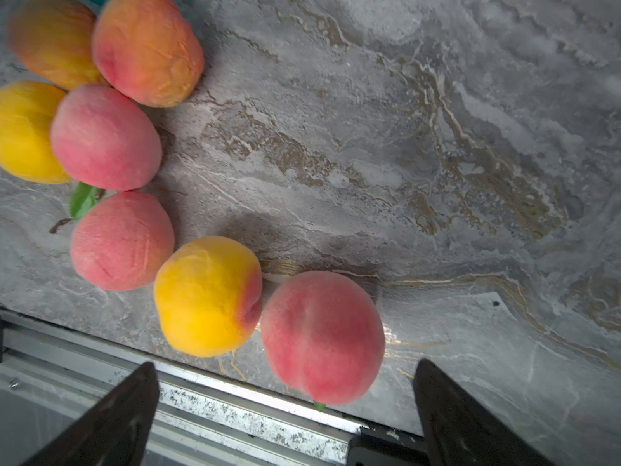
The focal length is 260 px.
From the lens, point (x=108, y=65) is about 168 millimeters away.
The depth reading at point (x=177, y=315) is 161 millimeters.
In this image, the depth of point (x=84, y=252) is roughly 176 millimeters.
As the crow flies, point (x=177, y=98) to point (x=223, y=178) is 68 millimeters.
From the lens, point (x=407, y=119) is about 201 millimeters away.
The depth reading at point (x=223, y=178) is 227 millimeters.
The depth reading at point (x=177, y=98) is 202 millimeters.
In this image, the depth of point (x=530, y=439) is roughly 200 millimeters.
